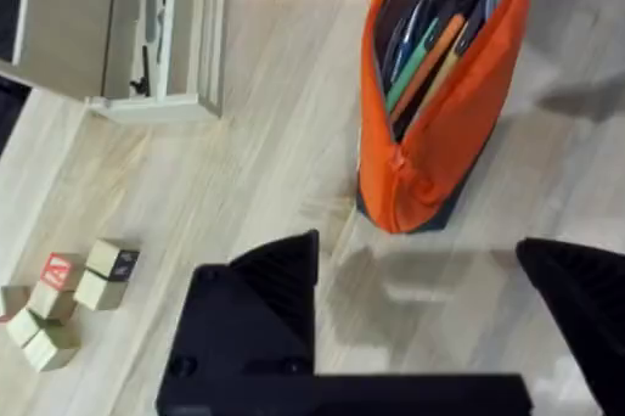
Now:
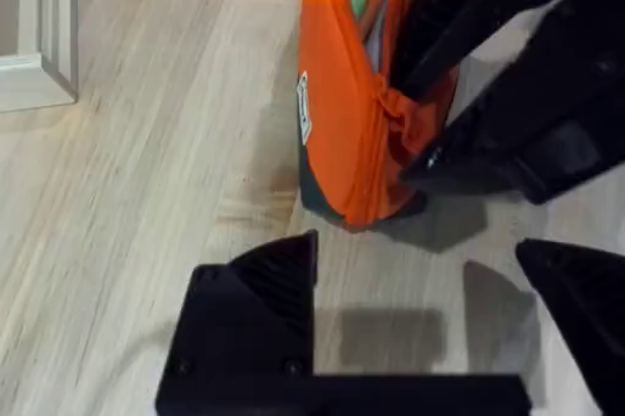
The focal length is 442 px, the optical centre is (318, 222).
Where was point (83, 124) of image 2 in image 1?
[222, 135]
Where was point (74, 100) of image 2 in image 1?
[218, 118]
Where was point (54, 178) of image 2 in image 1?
[203, 170]
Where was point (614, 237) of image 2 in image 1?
hidden
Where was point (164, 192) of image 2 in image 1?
[267, 188]
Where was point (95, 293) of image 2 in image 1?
[220, 249]
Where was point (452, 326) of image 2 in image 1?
[451, 314]
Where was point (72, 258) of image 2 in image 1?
[209, 225]
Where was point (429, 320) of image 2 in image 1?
[434, 306]
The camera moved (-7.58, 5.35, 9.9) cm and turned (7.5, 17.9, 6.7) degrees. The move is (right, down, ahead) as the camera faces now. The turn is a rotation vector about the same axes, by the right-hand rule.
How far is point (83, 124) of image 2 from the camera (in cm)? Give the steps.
Same point in image 1: (222, 135)
Lens distortion: small
Without the rotation = (222, 135) rotated by (-7.5, -17.9, -6.7) degrees = (57, 209)
Disparity in y = 209 - 124 = 85 px
Pixels from centre = 209 - 222 = -13 px
Depth = (focal length * move down - pixels from centre * move ahead) / disparity = (442 * 5.35 - (-13) * 9.9) / 85 = (2364.7 - (-128.7)) / 85 = 2493.4 / 85 = 29.3 cm
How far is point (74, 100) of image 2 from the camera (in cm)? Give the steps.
Same point in image 1: (218, 118)
Lens distortion: small
Without the rotation = (218, 118) rotated by (-7.5, -17.9, -6.7) degrees = (50, 190)
Disparity in y = 190 - 100 = 90 px
Pixels from centre = 190 - 222 = -32 px
Depth = (focal length * move down - pixels from centre * move ahead) / disparity = (442 * 5.35 - (-32) * 9.9) / 90 = (2364.7 - (-316.8)) / 90 = 2681.5 / 90 = 29.8 cm
